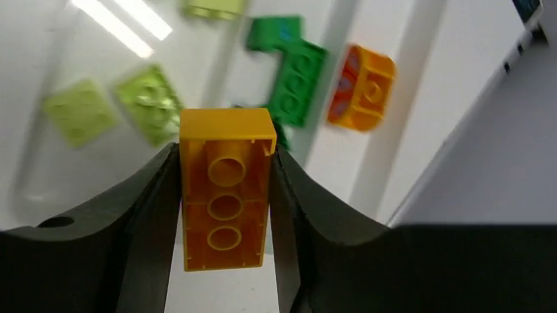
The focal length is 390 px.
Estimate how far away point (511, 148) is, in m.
0.401
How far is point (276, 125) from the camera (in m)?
0.282
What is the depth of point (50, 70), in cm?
23.3
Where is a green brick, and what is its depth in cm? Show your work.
Pixel: (82, 114)
Edge pixels: (64, 90), (95, 136)
Size in the image = √((95 - 64)² + (136 - 90)²) = 55 px
Real size ≈ 3.3 cm
Depth = focal length · real size / size in the image = 390 · 3.3 / 55 = 23.4 cm
